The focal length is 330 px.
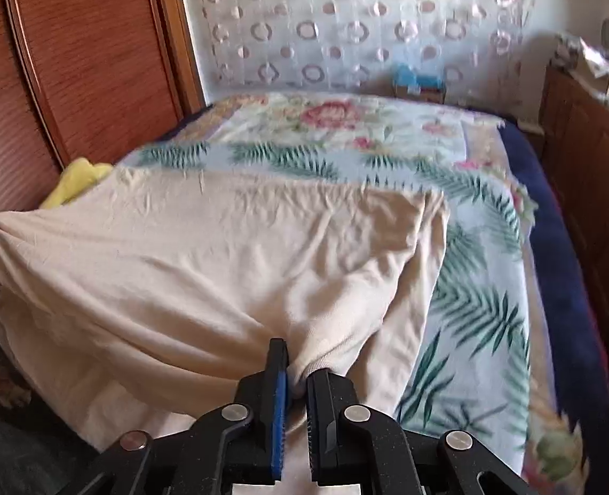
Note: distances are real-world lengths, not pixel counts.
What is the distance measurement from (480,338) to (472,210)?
0.18 metres

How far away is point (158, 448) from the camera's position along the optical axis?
67 mm

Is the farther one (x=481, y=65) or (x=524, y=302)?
(x=481, y=65)

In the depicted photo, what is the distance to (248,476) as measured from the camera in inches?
2.51

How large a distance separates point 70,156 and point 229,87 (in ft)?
5.32

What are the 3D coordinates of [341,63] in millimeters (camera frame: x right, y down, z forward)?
(246, -1208, 1918)

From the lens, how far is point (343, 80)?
2.00m

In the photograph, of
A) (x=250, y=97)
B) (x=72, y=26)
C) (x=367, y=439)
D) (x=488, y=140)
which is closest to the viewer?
(x=367, y=439)

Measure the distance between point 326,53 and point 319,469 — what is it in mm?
2261

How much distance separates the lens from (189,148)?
1.842ft

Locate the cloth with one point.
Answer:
(214, 265)

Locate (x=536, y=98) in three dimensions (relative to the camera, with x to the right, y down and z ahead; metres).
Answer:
(1.499, -0.988, 1.584)

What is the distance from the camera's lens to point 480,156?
990 millimetres

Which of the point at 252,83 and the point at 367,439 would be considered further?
the point at 252,83

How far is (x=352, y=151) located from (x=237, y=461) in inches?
18.37

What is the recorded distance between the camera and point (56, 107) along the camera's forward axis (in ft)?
2.58

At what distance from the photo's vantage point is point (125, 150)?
1.14 metres

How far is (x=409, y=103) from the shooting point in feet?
4.50
